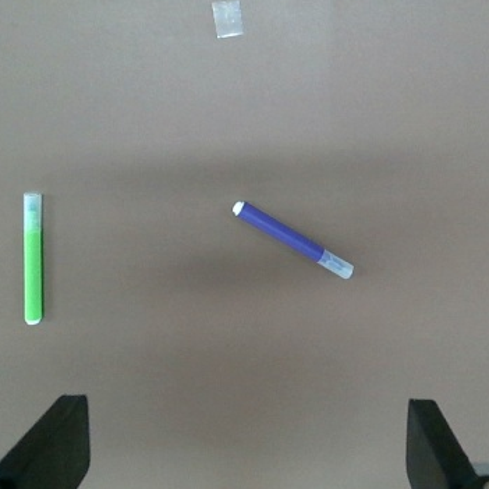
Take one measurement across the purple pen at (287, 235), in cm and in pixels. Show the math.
Real size ≈ 13.6 cm
Opposite edges: (234, 204), (352, 273)
Size in pixels = sqrt((352 - 234)^2 + (273 - 204)^2) = 137 px
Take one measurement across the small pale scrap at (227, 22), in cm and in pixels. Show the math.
Real size ≈ 2.9 cm
Opposite edges: (225, 2), (229, 36)
Size in pixels = sqrt((229 - 225)^2 + (36 - 2)^2) = 34 px
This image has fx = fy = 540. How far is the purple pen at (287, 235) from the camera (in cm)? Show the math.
Depth = focal length * real size / size in pixels = 540 * 13.6 / 137 = 53.6 cm
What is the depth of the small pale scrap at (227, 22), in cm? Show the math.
Depth = focal length * real size / size in pixels = 540 * 2.9 / 34 = 46.1 cm
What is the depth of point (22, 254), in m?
0.520
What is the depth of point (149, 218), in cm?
51.7
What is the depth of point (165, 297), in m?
0.538
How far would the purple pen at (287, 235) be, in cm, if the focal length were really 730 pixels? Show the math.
Depth = focal length * real size / size in pixels = 730 * 13.6 / 137 = 72.5 cm
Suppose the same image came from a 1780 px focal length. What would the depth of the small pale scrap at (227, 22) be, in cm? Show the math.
Depth = focal length * real size / size in pixels = 1780 * 2.9 / 34 = 151.8 cm
